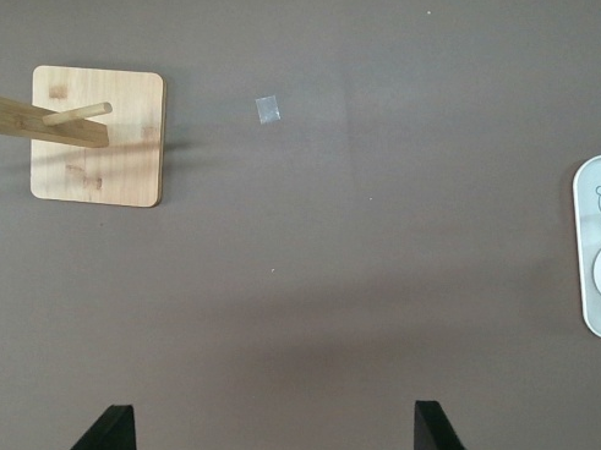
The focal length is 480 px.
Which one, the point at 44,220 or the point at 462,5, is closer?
the point at 462,5

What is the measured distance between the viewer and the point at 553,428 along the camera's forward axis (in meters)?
0.570

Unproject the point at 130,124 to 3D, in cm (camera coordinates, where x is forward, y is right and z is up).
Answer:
(57.3, -20.4, 12.1)

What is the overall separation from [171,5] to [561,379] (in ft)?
2.131

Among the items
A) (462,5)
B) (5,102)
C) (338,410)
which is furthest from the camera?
(338,410)

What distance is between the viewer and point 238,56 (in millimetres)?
565

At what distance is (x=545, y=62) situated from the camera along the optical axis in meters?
0.542

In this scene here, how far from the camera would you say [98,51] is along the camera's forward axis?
1.887 ft

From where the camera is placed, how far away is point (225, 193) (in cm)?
57.7

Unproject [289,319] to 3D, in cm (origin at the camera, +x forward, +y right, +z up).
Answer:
(58.2, -1.3, -11.7)

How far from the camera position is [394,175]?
562 millimetres

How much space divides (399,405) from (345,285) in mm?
165

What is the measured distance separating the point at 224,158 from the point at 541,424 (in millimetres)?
508

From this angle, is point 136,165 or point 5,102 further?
point 136,165

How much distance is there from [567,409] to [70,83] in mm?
721

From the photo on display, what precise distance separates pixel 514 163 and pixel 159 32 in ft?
1.467

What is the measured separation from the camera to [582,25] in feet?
1.760

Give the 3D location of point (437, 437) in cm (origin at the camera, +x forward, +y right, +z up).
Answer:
(12.4, 3.6, -5.6)

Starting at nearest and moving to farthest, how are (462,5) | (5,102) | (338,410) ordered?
1. (5,102)
2. (462,5)
3. (338,410)

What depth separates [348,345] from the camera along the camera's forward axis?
0.580 m

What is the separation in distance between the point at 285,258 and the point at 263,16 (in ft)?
0.942

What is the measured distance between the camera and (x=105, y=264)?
0.593 metres

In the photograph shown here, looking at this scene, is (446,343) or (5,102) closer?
(5,102)
